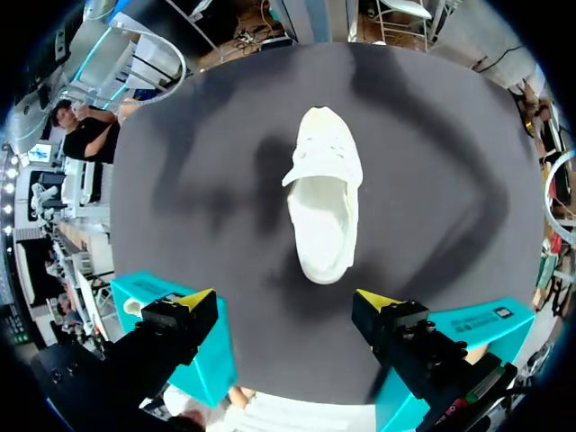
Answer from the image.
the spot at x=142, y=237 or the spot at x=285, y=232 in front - The spot at x=285, y=232
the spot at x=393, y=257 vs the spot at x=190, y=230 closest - The spot at x=393, y=257
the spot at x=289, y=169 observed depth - 14 inches
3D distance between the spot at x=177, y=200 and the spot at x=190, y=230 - 4 inches
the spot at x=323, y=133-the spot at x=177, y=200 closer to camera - The spot at x=323, y=133
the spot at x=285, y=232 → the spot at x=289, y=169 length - 5 inches
